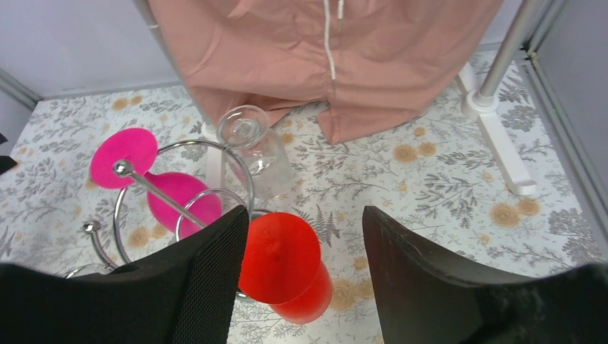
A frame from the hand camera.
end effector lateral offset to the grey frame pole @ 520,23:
right: 29 cm
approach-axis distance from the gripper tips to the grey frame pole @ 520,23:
34 cm
